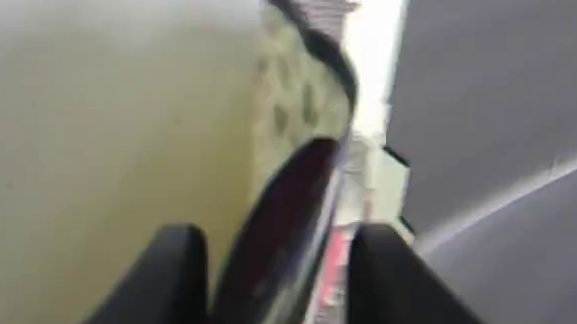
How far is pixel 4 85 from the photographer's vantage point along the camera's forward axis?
201mm

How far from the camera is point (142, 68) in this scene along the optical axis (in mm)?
257

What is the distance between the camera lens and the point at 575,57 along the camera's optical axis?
1.239m

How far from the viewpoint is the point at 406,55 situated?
129.9 cm

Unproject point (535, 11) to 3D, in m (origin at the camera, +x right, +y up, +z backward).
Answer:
(0.331, 0.202, -1.218)

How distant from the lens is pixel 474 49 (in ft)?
4.168

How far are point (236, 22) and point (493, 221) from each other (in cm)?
120.4

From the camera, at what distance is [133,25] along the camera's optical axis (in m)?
0.251

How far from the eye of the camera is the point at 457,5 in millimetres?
1239

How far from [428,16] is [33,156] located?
109.6 centimetres

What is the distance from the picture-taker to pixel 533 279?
1.534 metres

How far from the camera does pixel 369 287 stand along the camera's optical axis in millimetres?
104

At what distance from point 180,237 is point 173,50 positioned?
0.552ft

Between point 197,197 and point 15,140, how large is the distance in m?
0.095

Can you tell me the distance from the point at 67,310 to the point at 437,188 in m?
1.230

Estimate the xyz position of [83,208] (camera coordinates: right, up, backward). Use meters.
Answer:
(-0.052, -0.012, -0.232)

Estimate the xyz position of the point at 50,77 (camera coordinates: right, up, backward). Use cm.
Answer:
(-5.7, 2.0, -21.6)
